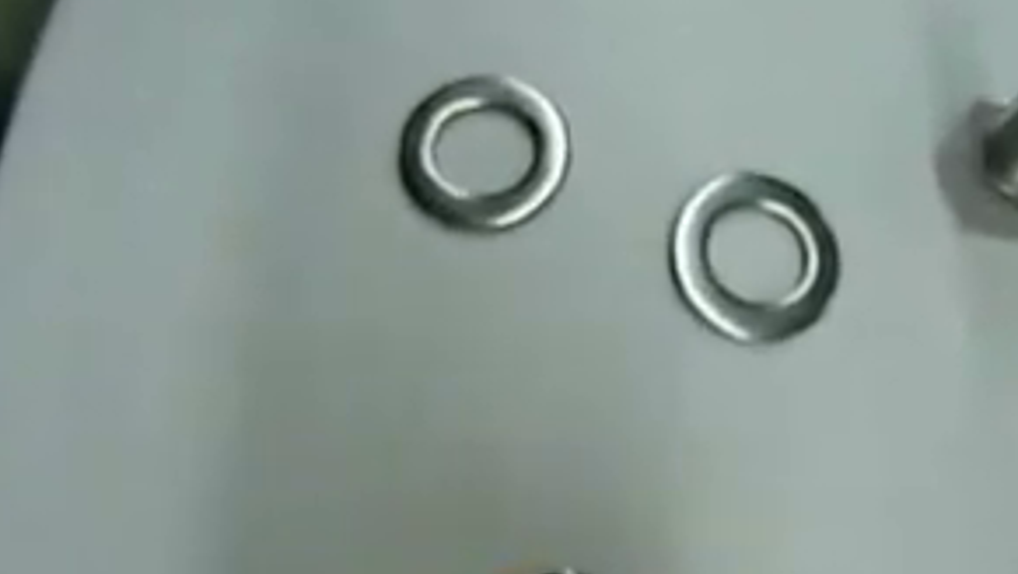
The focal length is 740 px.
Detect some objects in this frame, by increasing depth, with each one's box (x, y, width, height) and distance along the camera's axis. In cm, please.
- silver metal washer: [672, 172, 168, 171], 14.3 cm
- silver metal washer: [399, 77, 171, 154], 14.8 cm

